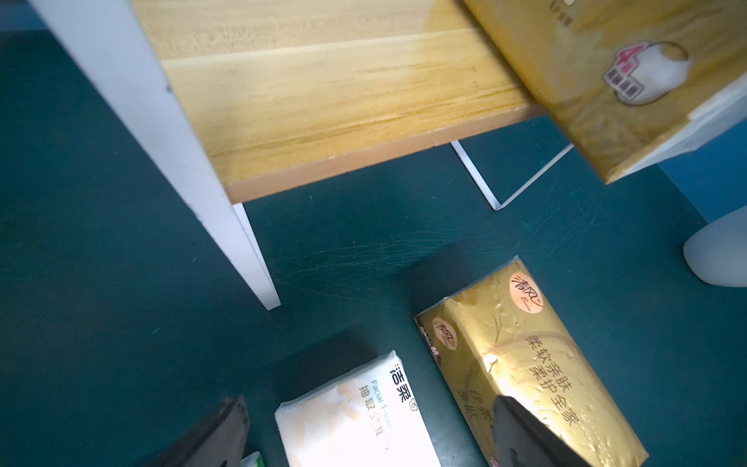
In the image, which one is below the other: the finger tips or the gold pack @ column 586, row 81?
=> The finger tips appear below the gold pack @ column 586, row 81 in the image.
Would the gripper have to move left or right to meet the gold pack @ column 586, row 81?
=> Right!
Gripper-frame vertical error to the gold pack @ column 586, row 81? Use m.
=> Go 0.096 meters up.
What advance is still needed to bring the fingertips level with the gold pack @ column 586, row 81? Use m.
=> That'd be 0.064 meters.
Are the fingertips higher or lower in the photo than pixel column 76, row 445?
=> The fingertips are higher in the photo.
